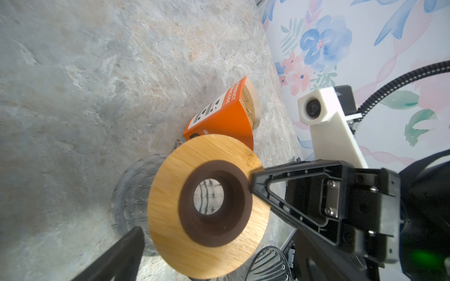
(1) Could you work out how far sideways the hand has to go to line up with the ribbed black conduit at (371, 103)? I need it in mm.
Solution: Right by 165 mm.
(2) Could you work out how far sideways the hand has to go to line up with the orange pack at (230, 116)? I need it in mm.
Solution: Right by 13 mm.
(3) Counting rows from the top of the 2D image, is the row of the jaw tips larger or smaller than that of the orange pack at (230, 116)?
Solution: Larger.
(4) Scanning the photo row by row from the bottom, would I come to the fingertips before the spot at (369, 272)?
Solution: No.
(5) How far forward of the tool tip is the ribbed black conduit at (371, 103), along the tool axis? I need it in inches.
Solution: 4.3 in.
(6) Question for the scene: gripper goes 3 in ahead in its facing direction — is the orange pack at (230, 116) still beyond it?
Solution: Yes.
